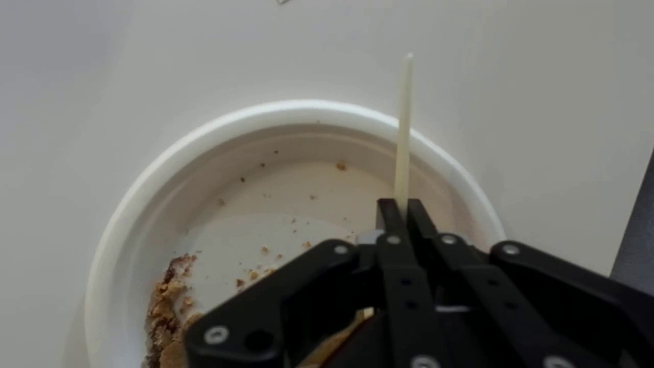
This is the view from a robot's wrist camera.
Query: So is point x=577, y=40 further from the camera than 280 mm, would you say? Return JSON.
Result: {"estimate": false}
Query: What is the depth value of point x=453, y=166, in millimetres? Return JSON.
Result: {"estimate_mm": 196}
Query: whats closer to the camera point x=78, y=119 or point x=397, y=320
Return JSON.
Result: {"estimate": "point x=397, y=320"}
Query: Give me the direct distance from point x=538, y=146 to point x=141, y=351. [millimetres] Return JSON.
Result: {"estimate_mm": 244}
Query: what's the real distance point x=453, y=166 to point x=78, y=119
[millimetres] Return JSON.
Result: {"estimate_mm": 198}
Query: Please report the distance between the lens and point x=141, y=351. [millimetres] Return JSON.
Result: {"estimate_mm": 191}
